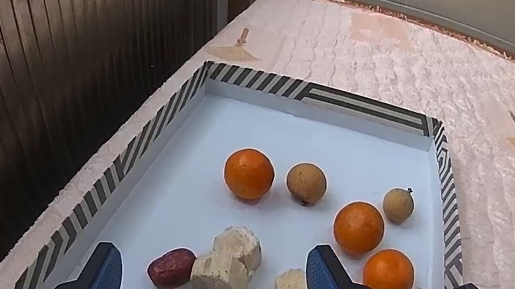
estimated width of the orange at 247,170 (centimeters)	3.3
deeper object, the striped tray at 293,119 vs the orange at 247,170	striped tray
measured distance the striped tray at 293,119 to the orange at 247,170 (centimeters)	11.0
